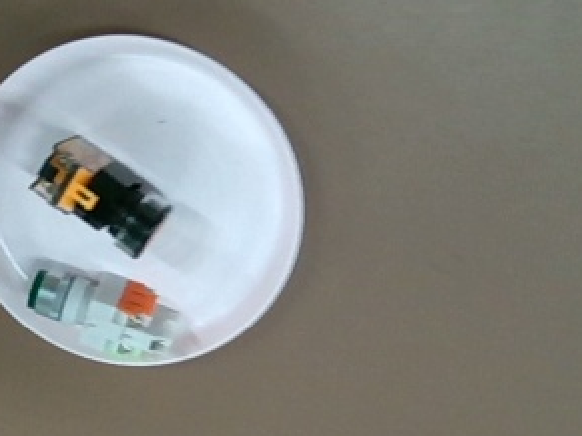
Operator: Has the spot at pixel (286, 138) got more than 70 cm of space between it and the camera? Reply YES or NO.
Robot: NO
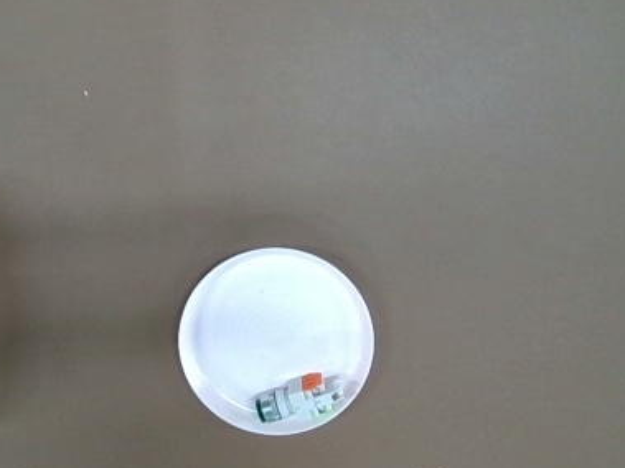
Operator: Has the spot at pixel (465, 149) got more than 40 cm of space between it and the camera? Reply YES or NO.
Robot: YES
